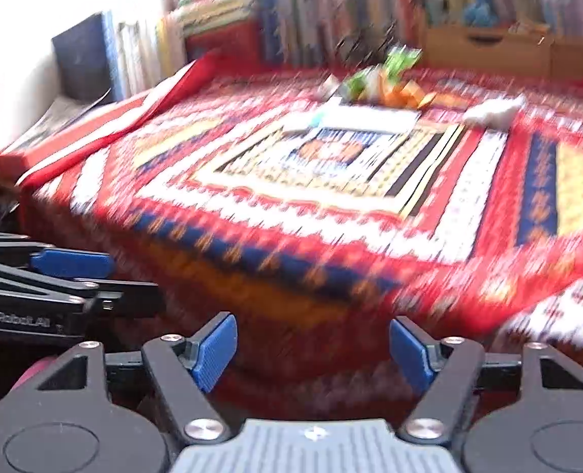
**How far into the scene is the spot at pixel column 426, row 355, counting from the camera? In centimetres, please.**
8.8 centimetres

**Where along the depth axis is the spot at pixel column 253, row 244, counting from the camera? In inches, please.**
9.8 inches

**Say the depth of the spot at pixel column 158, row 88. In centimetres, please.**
66.1 centimetres

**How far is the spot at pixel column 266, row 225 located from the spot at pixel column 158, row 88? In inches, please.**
21.2 inches

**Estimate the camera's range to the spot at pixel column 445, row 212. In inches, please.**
9.4 inches

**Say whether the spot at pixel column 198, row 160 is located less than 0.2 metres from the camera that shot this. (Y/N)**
N

